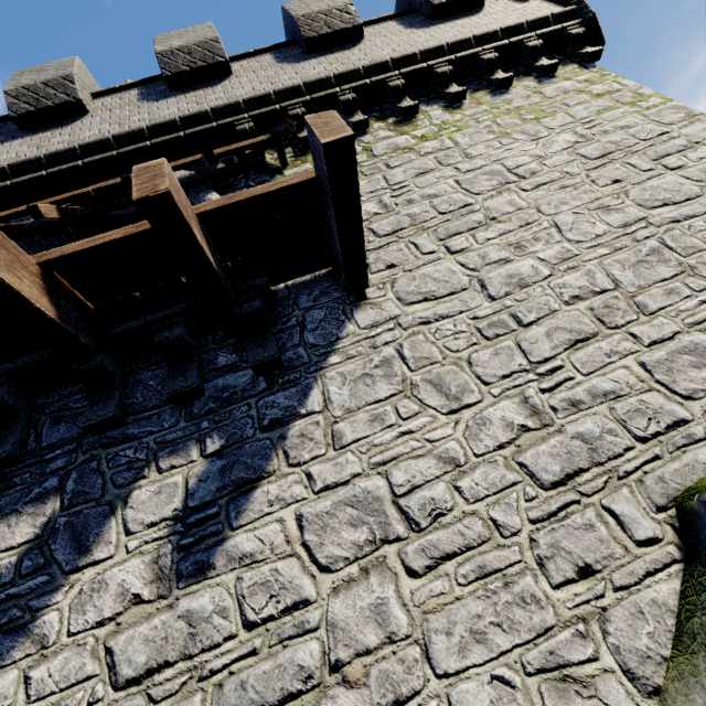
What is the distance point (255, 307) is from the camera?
385 cm

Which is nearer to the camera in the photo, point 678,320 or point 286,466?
point 286,466

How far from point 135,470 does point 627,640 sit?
4.13 meters

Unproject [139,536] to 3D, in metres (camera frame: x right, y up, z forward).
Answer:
(-1.85, -1.59, 3.05)

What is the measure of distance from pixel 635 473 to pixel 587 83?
7407 millimetres

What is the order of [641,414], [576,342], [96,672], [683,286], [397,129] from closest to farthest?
1. [96,672]
2. [641,414]
3. [576,342]
4. [683,286]
5. [397,129]

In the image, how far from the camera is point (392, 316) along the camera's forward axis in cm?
408

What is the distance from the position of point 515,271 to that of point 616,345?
1331 millimetres

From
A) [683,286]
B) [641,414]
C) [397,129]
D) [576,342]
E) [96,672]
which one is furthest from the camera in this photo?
[397,129]

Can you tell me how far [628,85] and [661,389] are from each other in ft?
21.2

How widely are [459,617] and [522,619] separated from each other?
43cm

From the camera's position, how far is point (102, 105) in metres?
7.33

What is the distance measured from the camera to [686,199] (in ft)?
15.2

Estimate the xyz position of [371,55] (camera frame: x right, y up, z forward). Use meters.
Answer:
(0.37, 6.10, 7.25)

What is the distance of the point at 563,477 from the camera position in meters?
2.95

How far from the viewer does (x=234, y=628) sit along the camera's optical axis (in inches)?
103

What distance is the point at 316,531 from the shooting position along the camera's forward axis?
9.61 ft

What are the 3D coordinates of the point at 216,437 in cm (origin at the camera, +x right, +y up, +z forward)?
(-135, -83, 349)

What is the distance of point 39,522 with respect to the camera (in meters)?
3.21

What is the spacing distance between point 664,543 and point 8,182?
9.90 meters

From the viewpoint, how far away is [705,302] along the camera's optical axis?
3.73 metres

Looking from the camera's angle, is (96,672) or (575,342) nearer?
(96,672)

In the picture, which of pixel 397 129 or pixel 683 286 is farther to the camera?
pixel 397 129
